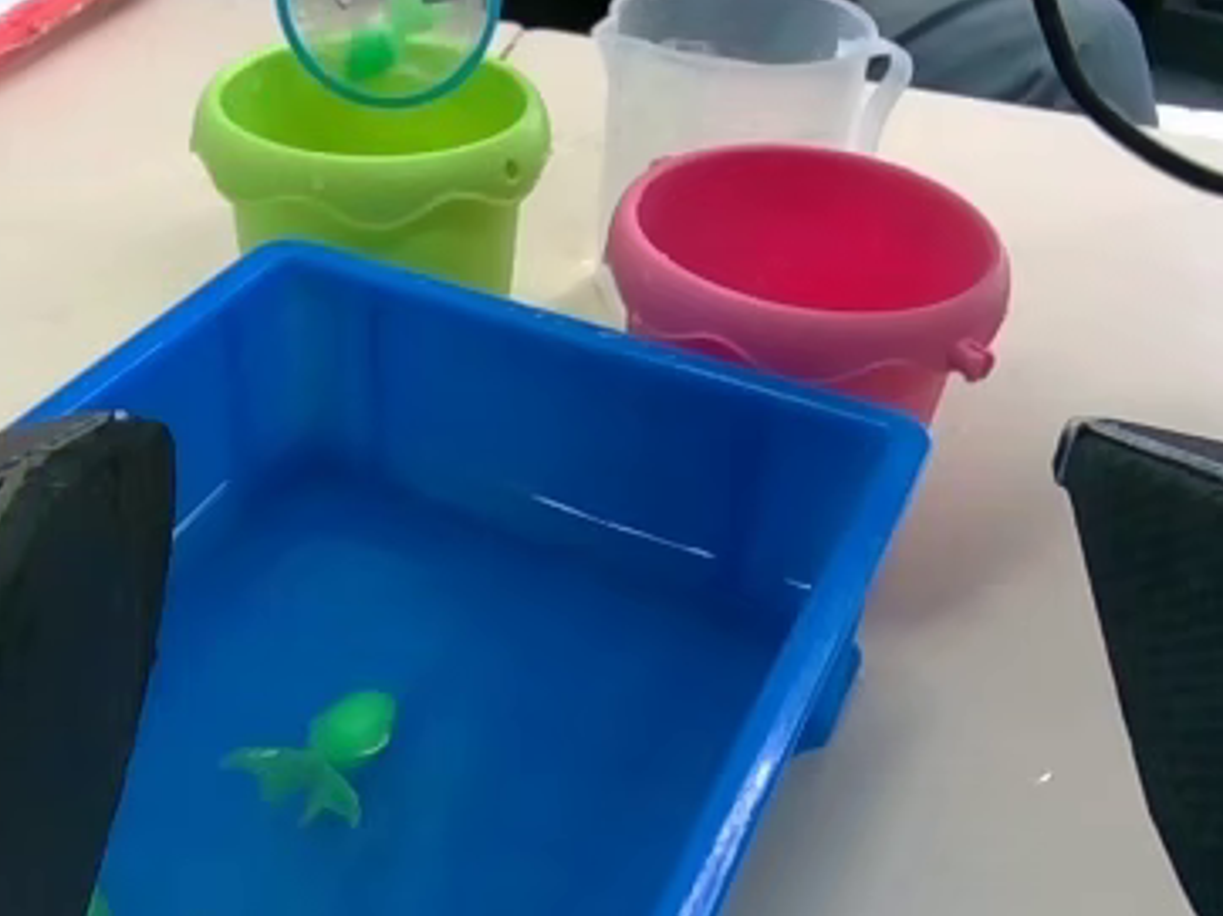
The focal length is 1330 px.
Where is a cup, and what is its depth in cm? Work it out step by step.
Pixel: (417, 190)
Opposite edges: (194, 123), (533, 183)
Size in the image = √((533 − 194)² + (183 − 123)²) = 344 px
Real size ≈ 11.1 cm
Depth = focal length × real size / size in the image = 1330 × 11.1 / 344 = 42.9 cm
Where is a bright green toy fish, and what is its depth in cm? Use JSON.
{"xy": [349, 735], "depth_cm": 31.0}
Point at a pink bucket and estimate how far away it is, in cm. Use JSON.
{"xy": [829, 268], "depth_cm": 43.2}
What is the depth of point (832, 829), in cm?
30.5
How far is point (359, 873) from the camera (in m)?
0.286
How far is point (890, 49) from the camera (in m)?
0.475
